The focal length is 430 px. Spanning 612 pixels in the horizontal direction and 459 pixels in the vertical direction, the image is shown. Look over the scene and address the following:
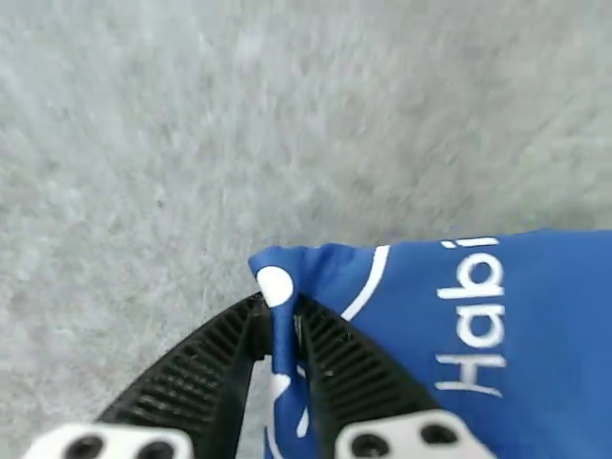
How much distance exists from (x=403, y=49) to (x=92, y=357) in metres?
0.153

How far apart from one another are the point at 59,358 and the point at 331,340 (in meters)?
0.093

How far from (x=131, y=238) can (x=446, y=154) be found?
0.383 feet

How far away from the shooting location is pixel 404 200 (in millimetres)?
161

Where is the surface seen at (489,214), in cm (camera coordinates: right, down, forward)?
(7.3, -0.4, 16.5)

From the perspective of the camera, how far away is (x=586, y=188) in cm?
17.1

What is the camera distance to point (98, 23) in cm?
14.7

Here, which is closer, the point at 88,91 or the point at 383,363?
the point at 383,363

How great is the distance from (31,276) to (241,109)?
8.9 cm

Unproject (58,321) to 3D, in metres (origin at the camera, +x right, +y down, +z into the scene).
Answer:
(-0.077, 0.031, 0.142)

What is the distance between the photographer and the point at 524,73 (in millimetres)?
168

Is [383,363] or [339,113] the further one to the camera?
[339,113]

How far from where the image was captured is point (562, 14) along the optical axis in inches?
6.74

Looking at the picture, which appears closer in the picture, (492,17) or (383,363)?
(383,363)

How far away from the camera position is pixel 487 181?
0.166 meters

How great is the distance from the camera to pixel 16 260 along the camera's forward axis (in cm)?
14.1

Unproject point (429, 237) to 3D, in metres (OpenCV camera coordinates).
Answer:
(0.050, 0.005, 0.162)

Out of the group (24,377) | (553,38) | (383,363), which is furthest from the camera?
(553,38)

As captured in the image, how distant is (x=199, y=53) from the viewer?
0.496 feet

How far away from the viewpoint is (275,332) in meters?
0.120

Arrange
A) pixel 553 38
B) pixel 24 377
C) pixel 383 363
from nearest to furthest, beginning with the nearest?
pixel 383 363
pixel 24 377
pixel 553 38

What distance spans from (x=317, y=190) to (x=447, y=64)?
0.069 meters

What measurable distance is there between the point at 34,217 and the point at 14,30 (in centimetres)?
6.2
